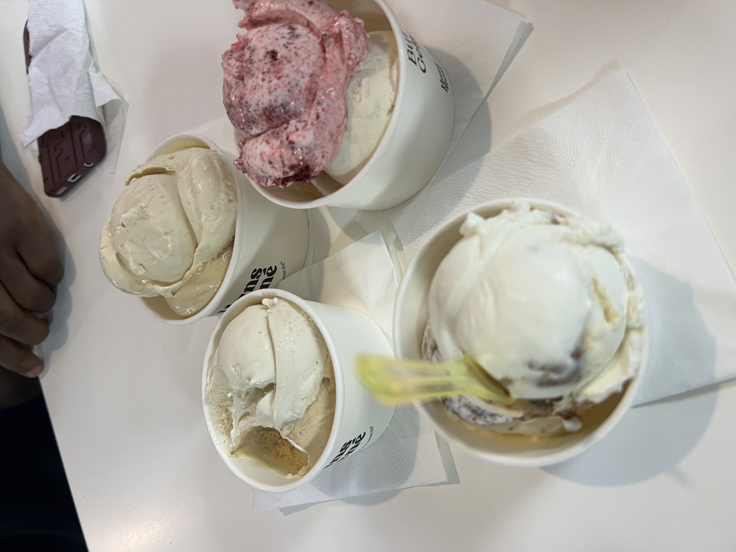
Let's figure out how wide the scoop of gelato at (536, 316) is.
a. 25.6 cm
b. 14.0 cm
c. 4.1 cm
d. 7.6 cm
d
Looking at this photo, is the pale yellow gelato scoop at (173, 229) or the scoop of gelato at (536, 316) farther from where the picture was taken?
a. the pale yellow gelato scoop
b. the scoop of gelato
a
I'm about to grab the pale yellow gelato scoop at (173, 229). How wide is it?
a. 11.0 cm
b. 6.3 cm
b
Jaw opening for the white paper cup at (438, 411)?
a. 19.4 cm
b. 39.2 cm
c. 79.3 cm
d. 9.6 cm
d
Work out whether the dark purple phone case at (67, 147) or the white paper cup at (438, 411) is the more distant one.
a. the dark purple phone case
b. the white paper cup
a
